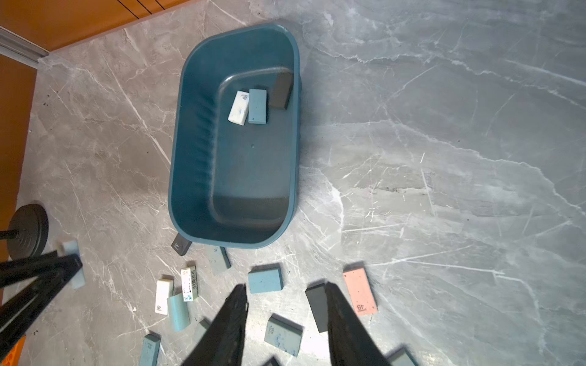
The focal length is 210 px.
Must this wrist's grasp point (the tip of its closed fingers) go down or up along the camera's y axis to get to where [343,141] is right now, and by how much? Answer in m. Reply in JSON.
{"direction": "up", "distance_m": 0.095}

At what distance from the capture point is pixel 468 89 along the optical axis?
23.1 centimetres

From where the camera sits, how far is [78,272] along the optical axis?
0.204m

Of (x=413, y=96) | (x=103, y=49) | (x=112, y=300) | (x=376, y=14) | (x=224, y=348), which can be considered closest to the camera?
(x=224, y=348)

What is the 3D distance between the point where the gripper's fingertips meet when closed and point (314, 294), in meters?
0.174

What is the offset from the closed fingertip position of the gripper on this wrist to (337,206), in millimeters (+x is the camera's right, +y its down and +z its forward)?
(63, -18, 164)

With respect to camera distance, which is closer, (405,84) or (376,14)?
(405,84)

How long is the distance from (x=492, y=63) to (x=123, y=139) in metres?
0.565

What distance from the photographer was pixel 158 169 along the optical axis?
0.355m

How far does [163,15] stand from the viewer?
398 mm

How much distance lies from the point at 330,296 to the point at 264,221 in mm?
202

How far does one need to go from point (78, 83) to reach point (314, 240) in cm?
60.0

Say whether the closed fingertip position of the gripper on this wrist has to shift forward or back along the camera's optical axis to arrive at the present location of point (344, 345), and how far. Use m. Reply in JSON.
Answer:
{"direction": "back", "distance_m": 0.028}

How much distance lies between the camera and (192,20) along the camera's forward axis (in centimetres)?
37.2

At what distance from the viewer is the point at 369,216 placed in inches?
9.70

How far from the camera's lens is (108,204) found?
383mm

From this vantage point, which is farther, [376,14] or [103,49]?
[103,49]

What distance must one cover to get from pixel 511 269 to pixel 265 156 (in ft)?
0.953

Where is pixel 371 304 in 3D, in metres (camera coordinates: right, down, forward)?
(0.094, 0.130, 0.227)

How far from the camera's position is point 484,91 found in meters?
0.226

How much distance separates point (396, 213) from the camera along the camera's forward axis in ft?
0.782

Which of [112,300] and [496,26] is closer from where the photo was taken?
[496,26]

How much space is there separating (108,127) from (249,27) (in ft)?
1.165

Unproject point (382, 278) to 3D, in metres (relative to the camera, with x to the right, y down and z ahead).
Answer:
(0.110, 0.107, 0.235)

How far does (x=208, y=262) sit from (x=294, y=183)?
192 millimetres

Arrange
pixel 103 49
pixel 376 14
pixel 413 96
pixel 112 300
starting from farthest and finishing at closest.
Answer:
pixel 103 49
pixel 112 300
pixel 376 14
pixel 413 96

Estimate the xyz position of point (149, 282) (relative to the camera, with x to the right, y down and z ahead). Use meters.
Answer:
(-0.224, 0.157, 0.334)
